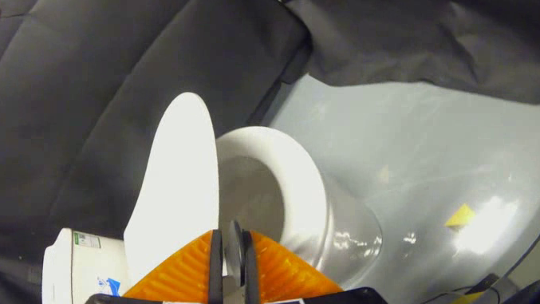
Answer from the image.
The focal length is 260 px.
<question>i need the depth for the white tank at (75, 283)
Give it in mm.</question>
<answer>Approximately 304 mm</answer>
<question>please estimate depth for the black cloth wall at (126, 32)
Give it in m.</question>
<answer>Approximately 0.512 m</answer>
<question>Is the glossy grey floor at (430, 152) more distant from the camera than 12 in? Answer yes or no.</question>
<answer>Yes</answer>
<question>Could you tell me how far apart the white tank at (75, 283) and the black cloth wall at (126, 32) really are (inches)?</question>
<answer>Approximately 25.8 in</answer>
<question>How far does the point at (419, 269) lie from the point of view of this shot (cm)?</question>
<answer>Approximately 45.7 cm</answer>
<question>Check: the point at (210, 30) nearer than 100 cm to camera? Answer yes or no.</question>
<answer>Yes</answer>
